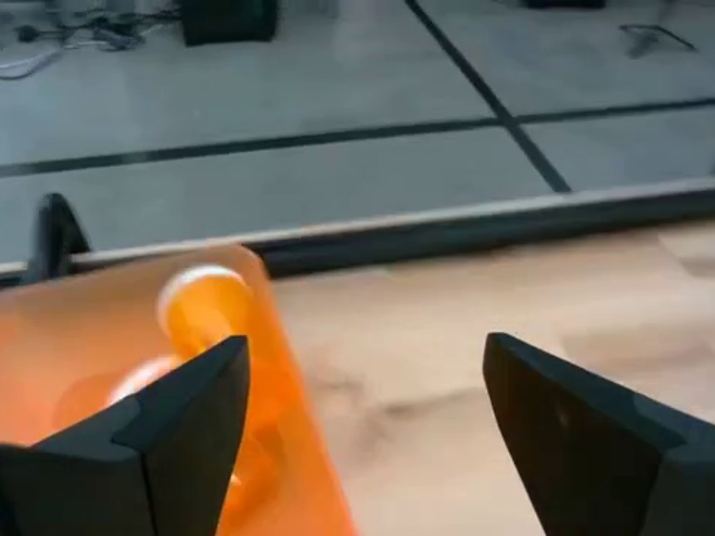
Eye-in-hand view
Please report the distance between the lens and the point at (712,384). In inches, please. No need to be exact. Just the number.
11
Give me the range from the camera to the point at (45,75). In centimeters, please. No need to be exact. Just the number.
225
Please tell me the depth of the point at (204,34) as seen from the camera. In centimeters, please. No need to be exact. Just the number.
252
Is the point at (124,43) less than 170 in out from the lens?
yes
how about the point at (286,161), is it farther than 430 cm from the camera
no
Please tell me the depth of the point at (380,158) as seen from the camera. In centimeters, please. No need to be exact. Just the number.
193
